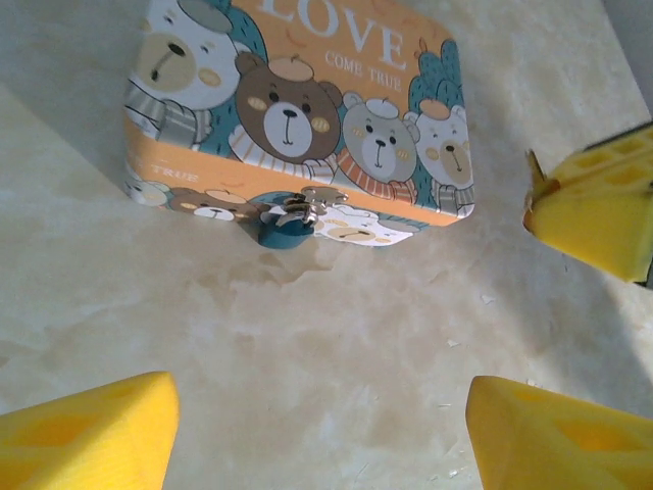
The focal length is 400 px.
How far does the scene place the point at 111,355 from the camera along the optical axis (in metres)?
0.18

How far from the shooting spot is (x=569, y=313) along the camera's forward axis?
349 millimetres

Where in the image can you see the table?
(327,327)

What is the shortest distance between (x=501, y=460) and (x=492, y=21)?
18.30 inches

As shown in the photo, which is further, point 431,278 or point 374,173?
point 431,278

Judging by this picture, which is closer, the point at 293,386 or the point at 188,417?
the point at 188,417

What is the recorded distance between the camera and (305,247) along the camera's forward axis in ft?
0.81

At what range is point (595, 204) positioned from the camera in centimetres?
13.1

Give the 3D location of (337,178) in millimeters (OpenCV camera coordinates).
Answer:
(8, -31, 178)

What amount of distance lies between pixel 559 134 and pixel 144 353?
444mm

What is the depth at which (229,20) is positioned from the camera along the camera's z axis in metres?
0.17

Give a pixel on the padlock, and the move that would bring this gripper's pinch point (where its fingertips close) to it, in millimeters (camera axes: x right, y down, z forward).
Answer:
(286, 233), offset (-19, -42, 122)

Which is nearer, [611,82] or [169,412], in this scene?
[169,412]

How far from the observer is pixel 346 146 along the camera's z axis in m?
0.18

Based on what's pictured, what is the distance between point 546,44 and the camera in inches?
18.17

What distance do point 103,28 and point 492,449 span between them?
0.878 feet

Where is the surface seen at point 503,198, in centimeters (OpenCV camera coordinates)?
(16.0, -4.3, 34.8)

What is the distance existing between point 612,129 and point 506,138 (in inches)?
8.50

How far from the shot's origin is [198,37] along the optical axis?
0.16 metres
